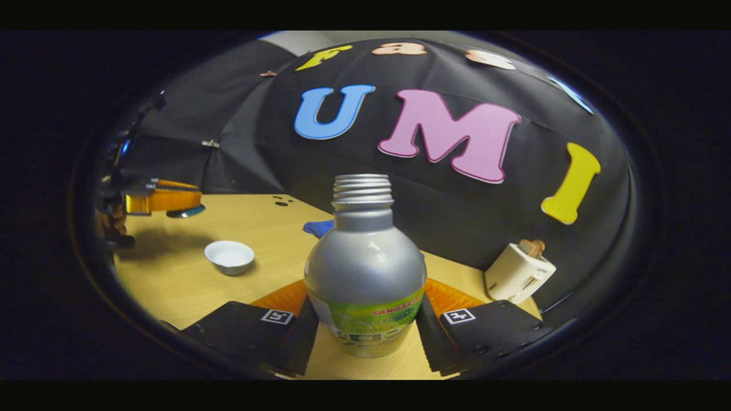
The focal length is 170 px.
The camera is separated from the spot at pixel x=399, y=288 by 7.6 cm.
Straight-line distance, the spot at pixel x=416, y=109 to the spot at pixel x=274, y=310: 54.6 cm.
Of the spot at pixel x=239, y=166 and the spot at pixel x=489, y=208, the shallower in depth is the spot at pixel x=489, y=208.
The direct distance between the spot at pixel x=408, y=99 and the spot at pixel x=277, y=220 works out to 56.6 cm.
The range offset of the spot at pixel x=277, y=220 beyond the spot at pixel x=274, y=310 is 39.4 cm.
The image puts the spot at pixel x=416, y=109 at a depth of 37.2 cm.
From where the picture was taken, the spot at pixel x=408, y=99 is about 36.4 cm away.
